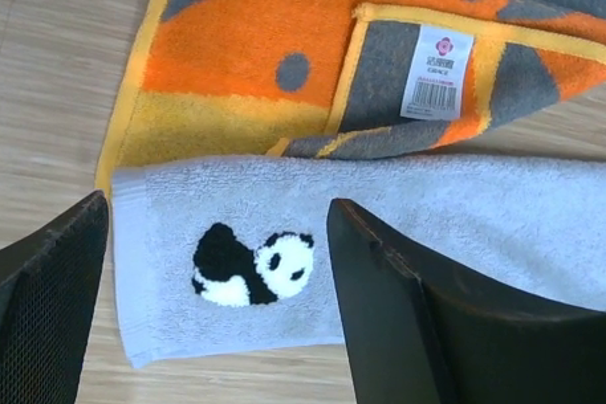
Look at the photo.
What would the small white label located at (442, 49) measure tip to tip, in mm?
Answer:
It's about 48 millimeters long.
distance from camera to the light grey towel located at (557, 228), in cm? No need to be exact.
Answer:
Somewhere near 33 centimeters.
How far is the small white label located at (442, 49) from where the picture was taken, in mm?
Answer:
That's 271 millimeters.
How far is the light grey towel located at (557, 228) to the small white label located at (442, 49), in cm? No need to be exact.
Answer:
It's about 15 centimeters.
